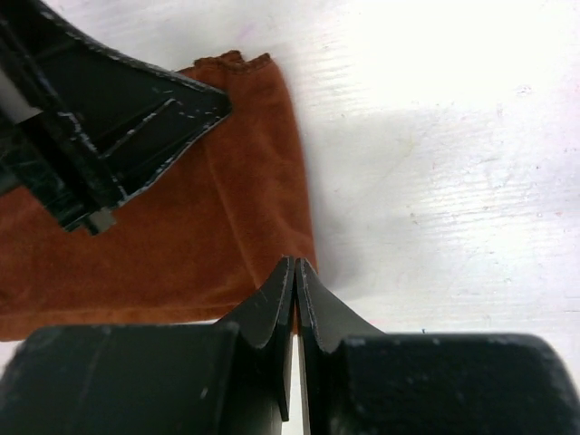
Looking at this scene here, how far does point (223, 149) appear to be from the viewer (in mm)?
199

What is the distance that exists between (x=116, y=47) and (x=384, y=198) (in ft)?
0.612

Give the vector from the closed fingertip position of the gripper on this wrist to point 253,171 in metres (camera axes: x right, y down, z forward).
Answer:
(-0.023, -0.046, 0.049)

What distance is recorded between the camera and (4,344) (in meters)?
0.304

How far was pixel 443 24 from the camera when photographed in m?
0.173

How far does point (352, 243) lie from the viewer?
0.217 m

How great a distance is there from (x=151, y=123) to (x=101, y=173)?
3.8 centimetres

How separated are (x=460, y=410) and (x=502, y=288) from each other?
20.5 centimetres

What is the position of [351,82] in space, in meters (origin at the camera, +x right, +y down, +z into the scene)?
(0.029, -0.076, 0.191)

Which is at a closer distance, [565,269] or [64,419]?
[64,419]

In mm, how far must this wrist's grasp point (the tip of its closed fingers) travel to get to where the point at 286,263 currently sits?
16

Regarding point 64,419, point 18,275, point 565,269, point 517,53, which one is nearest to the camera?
point 64,419

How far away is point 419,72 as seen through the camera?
0.182 m

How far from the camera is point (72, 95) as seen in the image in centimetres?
13.4

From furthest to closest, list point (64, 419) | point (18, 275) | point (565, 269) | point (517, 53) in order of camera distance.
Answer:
point (18, 275), point (565, 269), point (517, 53), point (64, 419)

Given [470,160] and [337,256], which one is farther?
[337,256]

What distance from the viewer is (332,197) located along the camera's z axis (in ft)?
0.694

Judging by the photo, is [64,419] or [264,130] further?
[264,130]

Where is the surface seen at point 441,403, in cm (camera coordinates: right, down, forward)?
(1.2, 1.5, 3.0)

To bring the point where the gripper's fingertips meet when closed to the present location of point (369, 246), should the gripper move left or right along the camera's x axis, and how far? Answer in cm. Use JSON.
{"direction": "right", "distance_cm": 4.5}

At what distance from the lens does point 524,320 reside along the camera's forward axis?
20.7 centimetres

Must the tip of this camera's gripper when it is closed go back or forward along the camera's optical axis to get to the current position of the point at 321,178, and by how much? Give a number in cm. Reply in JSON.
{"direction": "forward", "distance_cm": 6.1}

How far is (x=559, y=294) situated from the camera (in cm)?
19.8

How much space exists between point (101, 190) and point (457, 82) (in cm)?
17.2

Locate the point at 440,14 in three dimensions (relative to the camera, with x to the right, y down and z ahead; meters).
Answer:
(0.070, -0.102, 0.172)

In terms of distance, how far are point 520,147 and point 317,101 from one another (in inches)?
4.27

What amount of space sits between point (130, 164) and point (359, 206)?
12.3 cm
